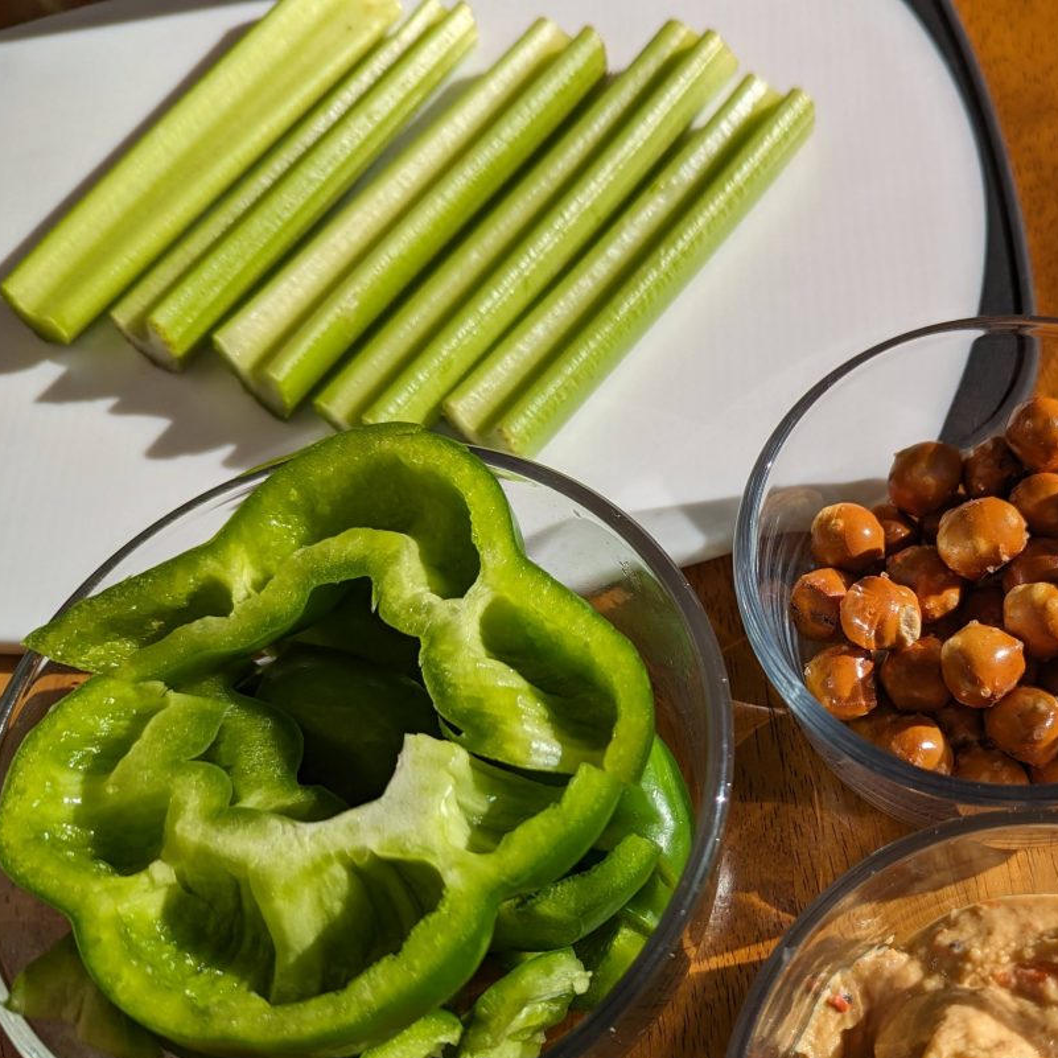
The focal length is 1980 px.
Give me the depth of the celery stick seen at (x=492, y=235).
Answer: about 35.7 centimetres
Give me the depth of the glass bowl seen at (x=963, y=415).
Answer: about 33.7 centimetres
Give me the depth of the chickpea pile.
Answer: about 30.1 centimetres
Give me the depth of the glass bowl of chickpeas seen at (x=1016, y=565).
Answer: about 30.8 centimetres
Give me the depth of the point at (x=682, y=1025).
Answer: about 30.0 centimetres
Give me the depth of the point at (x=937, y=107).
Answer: about 37.4 centimetres
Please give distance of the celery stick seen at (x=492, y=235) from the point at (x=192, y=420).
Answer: about 6.4 centimetres
